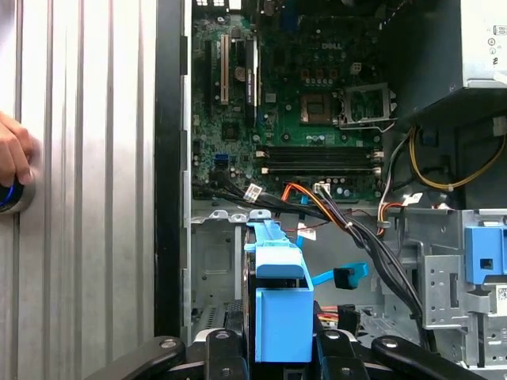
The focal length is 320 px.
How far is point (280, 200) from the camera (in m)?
0.332
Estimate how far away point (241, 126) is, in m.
0.402
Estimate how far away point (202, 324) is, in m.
0.332
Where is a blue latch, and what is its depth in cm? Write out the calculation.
Location: (485, 241)
Opposite edges: (485, 226), (485, 277)
Span in pixels = 277 - 226 = 51 px
Real span ≈ 4.1 cm
Depth = focal length × real span / span in pixels = 320 × 4.1 / 51 = 25.7 cm
